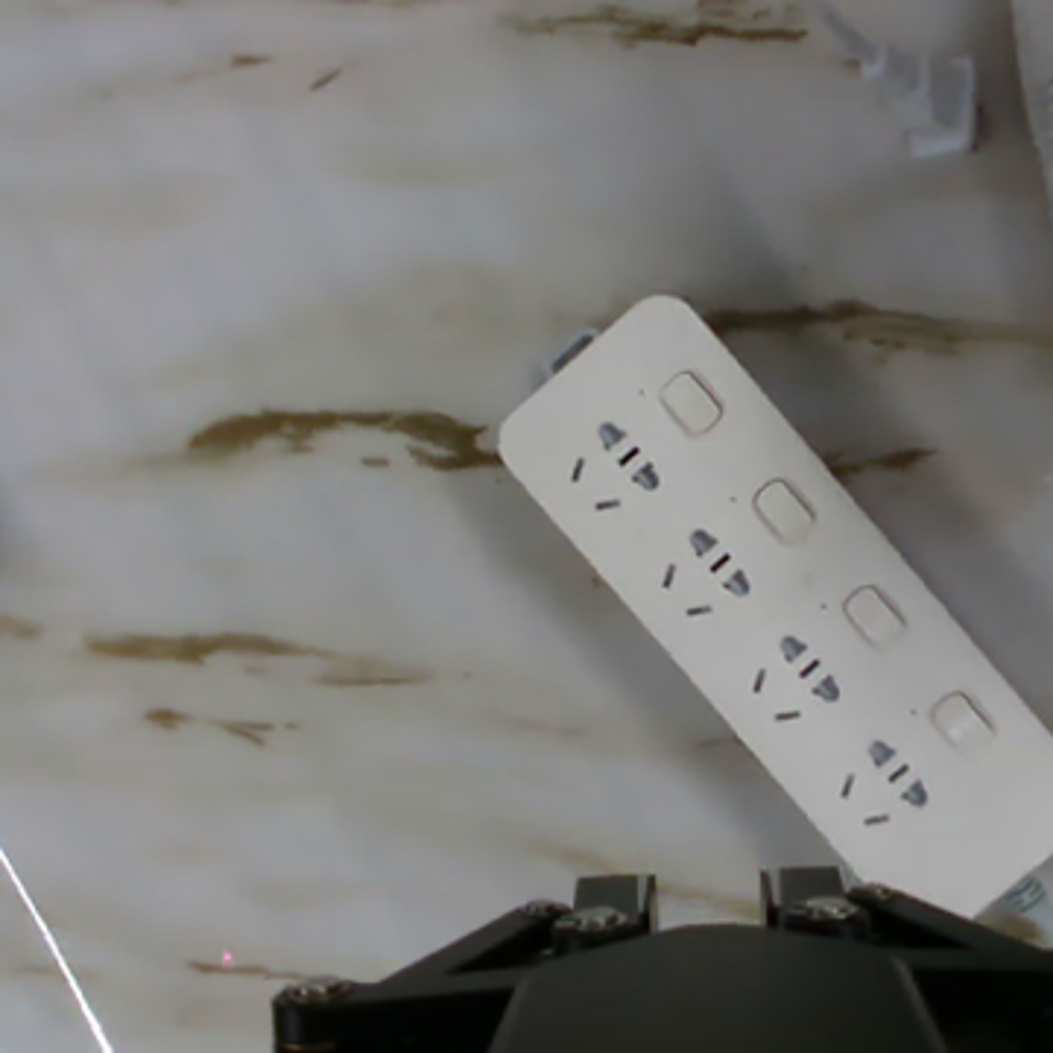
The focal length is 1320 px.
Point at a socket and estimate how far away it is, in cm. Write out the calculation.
Location: (767, 586)
Edges: (704, 691), (885, 539)
Span in pixels = sqrt((885 - 704)^2 + (691 - 539)^2) = 236 px
Real span ≈ 7.2 cm
Depth = focal length * real span / span in pixels = 1320 * 7.2 / 236 = 40.3 cm
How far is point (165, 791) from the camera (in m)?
0.440
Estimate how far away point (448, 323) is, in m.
0.422
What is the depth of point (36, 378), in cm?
42.6
